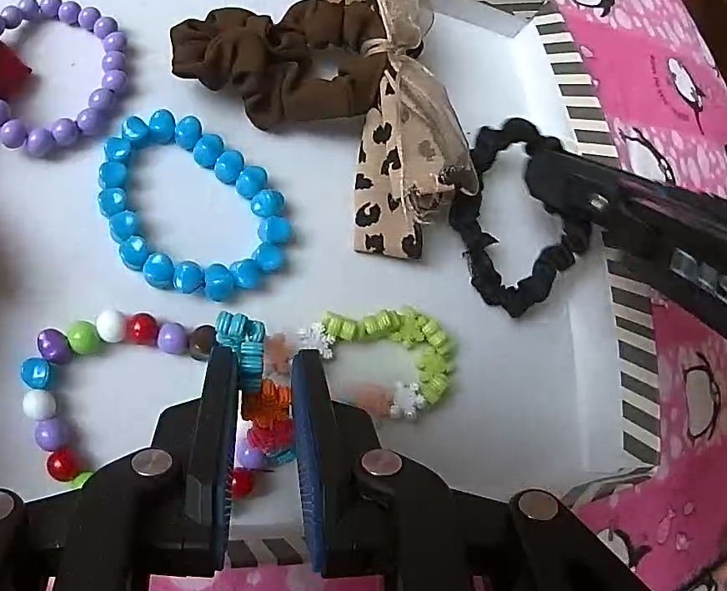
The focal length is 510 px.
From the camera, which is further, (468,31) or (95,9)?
(468,31)

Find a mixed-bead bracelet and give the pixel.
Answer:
[68, 366]

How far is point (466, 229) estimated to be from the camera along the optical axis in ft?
0.637

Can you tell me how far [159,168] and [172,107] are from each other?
25 millimetres

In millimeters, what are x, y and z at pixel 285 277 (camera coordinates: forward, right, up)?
(164, -25, 6)

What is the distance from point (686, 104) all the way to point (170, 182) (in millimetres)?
371

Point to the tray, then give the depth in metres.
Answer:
[576,74], 0.215 metres

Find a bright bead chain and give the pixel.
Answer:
(400, 357)

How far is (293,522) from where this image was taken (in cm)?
14.8

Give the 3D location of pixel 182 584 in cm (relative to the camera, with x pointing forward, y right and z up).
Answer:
(13.0, -4.9, -8.8)

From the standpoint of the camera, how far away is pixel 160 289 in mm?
146

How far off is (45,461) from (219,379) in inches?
2.72

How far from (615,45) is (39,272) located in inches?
14.14

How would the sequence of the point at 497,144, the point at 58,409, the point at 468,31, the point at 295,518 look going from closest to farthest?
1. the point at 58,409
2. the point at 295,518
3. the point at 497,144
4. the point at 468,31

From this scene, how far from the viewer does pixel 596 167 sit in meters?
0.163

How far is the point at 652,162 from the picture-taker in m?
0.283

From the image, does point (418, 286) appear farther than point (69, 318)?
Yes

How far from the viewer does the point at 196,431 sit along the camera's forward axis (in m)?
0.085

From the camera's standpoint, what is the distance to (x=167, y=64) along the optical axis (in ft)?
0.536

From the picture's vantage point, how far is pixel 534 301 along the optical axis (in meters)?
0.195
